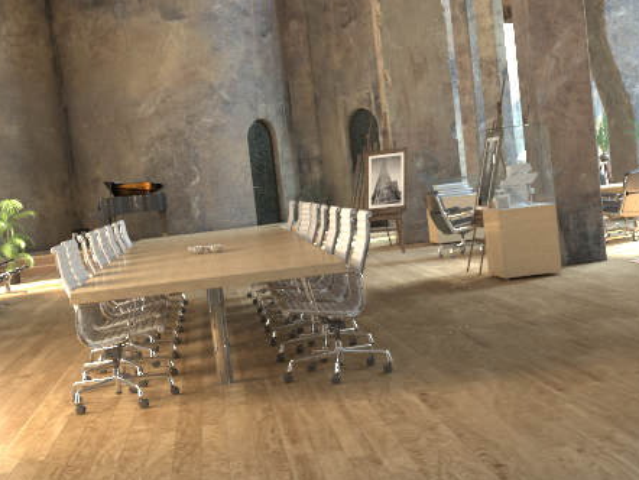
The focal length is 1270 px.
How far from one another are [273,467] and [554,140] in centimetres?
882

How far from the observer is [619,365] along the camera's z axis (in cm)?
729

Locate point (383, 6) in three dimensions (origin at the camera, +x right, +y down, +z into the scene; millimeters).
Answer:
(1029, -3724, 20514)

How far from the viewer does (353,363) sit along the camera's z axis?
27.8ft

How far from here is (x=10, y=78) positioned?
1061 inches

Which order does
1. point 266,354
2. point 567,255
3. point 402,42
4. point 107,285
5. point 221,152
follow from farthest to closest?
point 221,152, point 402,42, point 567,255, point 266,354, point 107,285

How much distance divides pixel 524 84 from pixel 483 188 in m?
27.4

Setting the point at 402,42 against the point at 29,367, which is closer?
the point at 29,367

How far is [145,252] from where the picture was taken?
1147cm

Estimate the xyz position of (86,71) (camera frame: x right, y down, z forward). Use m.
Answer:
(-4.96, -3.57, 27.23)

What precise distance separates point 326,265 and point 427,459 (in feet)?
6.92

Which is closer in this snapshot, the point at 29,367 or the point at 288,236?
the point at 29,367

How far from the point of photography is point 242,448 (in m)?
6.13

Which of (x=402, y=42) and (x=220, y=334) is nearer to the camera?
(x=220, y=334)

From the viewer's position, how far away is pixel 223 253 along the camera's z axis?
9730 mm

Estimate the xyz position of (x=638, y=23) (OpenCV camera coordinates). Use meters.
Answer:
(5.07, -3.43, 20.38)

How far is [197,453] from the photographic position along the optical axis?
615 centimetres

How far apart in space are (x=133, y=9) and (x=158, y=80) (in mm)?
1536

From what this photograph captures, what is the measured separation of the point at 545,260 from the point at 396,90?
8.21 m

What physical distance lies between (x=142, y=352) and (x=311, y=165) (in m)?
18.8

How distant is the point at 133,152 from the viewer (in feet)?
88.1

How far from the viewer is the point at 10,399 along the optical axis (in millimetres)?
8580

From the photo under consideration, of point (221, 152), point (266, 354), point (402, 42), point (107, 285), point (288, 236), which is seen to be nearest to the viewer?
point (107, 285)
